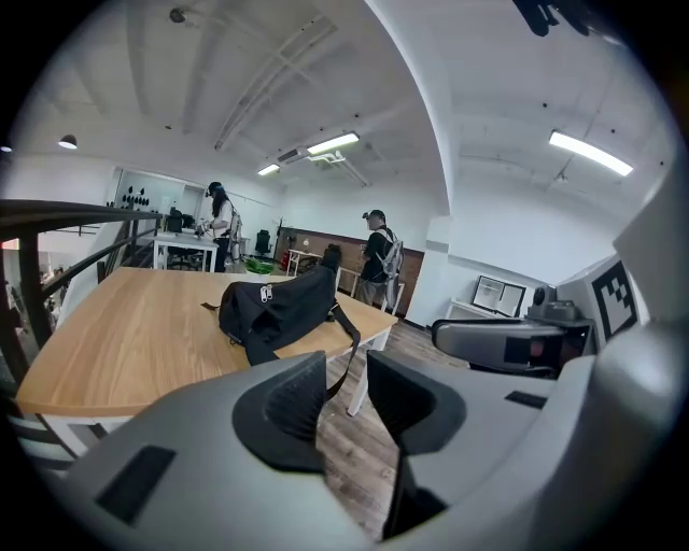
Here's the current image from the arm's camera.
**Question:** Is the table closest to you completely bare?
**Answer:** No, it isn't.

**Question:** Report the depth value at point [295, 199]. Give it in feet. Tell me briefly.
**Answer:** Roughly 16.6 ft.

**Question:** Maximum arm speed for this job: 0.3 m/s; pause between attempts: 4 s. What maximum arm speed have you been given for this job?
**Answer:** 0.3 m/s

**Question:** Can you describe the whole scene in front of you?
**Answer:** I see a bright indoor workspace with white walls, ceiling lights and a wood-look floor. A black bag with a strap rests on a wooden-topped table close to me. Two people wearing headgear and backpacks stand further back near other tables.

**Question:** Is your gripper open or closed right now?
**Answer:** My gripper is open.

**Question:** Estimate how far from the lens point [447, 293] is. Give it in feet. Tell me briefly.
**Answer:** Estimated at 8.5 ft.

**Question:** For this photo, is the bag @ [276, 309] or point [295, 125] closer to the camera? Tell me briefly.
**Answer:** Closer: the bag @ [276, 309]

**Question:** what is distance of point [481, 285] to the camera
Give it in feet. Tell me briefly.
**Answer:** Close to 6.9 ft.

